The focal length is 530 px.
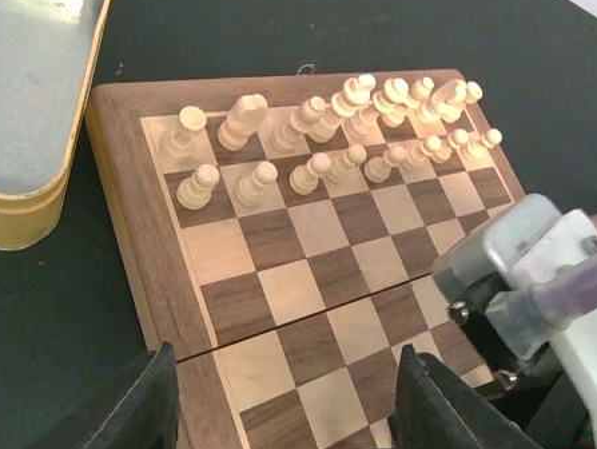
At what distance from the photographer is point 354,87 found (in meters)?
0.275

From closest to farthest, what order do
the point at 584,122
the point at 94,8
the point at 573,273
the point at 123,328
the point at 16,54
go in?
the point at 573,273
the point at 123,328
the point at 16,54
the point at 94,8
the point at 584,122

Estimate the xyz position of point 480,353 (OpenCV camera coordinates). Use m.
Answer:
(0.047, 0.033, 0.138)

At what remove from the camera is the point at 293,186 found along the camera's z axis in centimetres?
29.0

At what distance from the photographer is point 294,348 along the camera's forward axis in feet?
0.839

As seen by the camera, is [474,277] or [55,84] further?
[55,84]

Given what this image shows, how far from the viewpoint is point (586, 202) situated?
47.3cm

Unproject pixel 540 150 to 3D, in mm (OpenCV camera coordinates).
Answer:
(217, -67, 470)

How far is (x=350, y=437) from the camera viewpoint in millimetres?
253

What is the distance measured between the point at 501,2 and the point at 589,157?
0.619ft

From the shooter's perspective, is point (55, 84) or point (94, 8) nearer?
point (55, 84)

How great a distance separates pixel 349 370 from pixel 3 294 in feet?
0.541

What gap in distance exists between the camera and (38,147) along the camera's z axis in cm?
25.5

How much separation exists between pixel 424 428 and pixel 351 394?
18.9cm

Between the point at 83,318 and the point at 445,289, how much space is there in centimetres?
17.1

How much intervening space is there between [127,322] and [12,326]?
4.9 centimetres

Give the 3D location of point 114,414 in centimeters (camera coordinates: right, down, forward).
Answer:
(-2.4, 2.4, 6.7)

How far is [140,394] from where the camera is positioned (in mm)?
74

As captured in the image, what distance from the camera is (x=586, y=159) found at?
0.502 meters

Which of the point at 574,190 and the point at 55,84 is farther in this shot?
the point at 574,190

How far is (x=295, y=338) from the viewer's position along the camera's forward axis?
258 mm

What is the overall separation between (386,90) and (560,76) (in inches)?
13.48

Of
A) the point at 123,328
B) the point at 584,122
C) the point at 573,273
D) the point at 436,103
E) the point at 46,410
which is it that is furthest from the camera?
the point at 584,122
